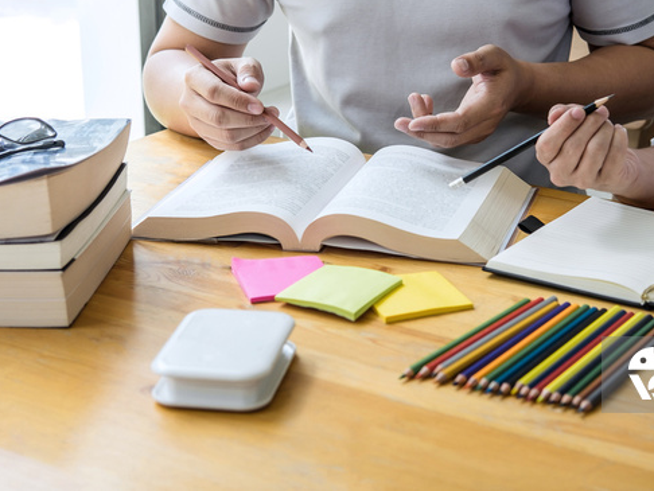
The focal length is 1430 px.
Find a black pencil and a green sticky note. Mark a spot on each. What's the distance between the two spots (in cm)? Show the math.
Black pencil: pixel (517, 149), depth ≈ 121.2 cm
Green sticky note: pixel (339, 289), depth ≈ 106.8 cm
Difference in the image plane ≈ 18.1 cm
Depth difference = 121.2 - 106.8 = 14.4 cm
Total distance = sqrt(difference in the image plane^2 + depth difference^2) = sqrt(18.1^2 + 14.4^2) = 23.1 cm
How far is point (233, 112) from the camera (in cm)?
125.6
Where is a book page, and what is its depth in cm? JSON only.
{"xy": [606, 249], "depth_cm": 112.0}
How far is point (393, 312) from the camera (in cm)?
104.1
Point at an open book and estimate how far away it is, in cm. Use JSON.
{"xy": [346, 201], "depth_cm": 116.2}
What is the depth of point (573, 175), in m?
1.187
